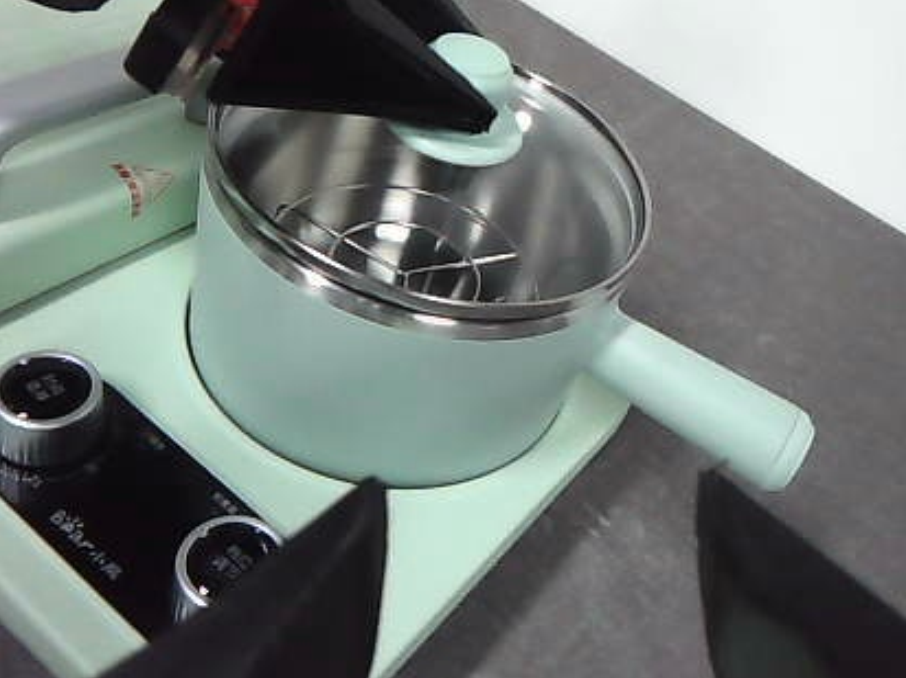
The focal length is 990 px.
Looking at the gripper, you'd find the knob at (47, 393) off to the left in this shot.
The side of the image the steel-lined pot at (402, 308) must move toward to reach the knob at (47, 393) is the left.
